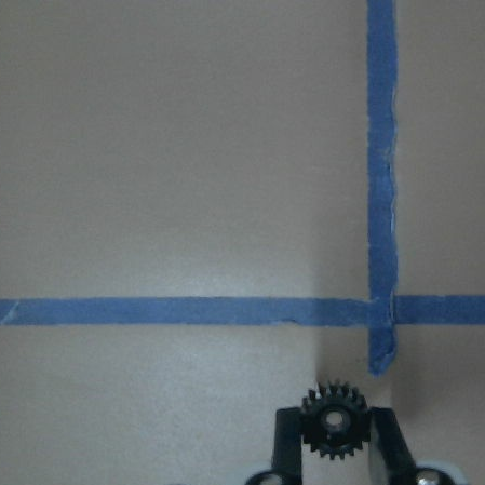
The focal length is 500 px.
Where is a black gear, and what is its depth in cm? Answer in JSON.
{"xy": [334, 411], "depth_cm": 15.3}
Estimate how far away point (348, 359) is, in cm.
17.2
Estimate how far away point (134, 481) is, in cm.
18.6
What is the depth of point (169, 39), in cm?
17.4
